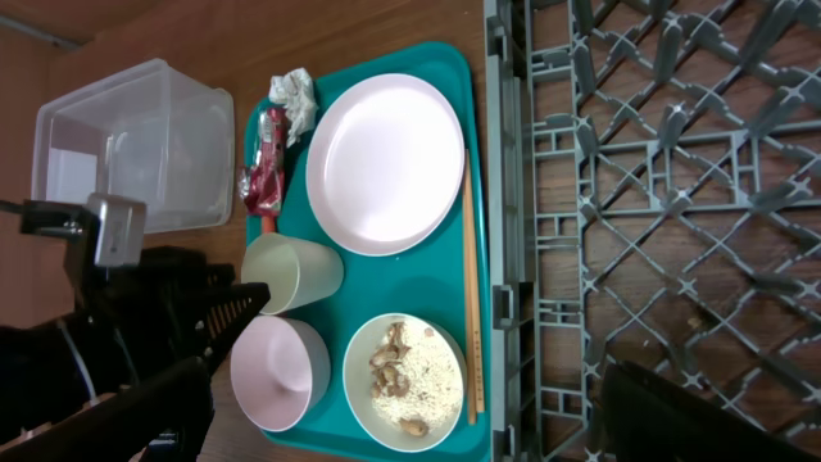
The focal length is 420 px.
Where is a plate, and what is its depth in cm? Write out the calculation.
Location: (386, 152)
Opposite edges: (385, 75), (385, 254)
Size in the image = 254 - 75 = 179 px
Physical size ~ 18.5 cm
Distance from the camera = focal length * physical size / size in the image = 420 * 18.5 / 179 = 43.4 cm
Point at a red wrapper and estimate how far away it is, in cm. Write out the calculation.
Location: (263, 180)
Opposite edges: (259, 215), (267, 109)
Size in the image = sqrt((267 - 259)**2 + (215 - 109)**2) = 106 px
Physical size ~ 12.7 cm
Distance from the camera = focal length * physical size / size in the image = 420 * 12.7 / 106 = 50.3 cm
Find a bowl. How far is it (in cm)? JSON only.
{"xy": [280, 359], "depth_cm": 49.6}
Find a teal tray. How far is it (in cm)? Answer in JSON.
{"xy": [412, 281], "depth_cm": 42.3}
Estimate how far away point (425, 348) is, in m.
0.40
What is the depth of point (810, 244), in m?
0.27
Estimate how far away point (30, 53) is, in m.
0.84
